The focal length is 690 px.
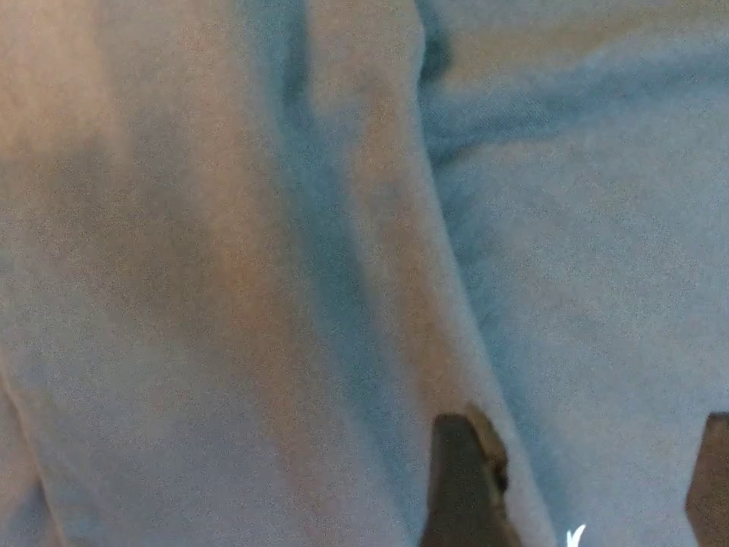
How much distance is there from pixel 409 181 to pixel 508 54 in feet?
0.16

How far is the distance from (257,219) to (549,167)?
9.4cm

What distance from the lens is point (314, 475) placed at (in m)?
0.23

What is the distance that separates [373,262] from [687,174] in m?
0.10

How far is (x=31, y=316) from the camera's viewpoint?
0.21 meters

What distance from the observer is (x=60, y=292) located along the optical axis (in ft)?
0.70

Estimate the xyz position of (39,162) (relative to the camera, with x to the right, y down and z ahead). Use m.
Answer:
(-0.100, -0.034, 0.209)

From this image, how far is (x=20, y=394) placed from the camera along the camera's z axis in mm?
215

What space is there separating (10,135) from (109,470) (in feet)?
0.36

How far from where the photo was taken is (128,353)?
21.7 cm

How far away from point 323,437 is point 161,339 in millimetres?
61

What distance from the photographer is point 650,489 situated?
23.7 cm

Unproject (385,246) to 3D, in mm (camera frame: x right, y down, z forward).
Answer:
(7, -9, 221)

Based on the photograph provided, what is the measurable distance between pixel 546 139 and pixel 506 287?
0.159 feet

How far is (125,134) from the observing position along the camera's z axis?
21.0 centimetres

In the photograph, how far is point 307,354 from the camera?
0.22 metres

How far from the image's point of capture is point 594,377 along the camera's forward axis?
0.760 feet

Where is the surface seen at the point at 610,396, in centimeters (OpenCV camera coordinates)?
(8.1, 4.1, 23.3)
